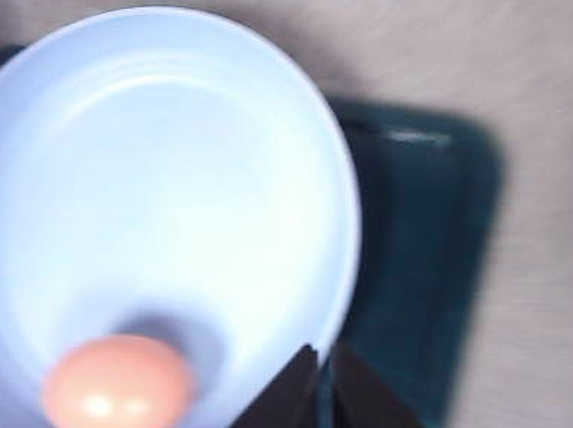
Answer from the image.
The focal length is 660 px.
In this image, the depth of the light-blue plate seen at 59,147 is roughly 32.0 cm.
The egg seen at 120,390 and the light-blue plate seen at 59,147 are 12.3 cm apart.
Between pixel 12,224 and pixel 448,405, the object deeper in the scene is pixel 12,224.
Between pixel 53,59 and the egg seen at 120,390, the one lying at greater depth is pixel 53,59.
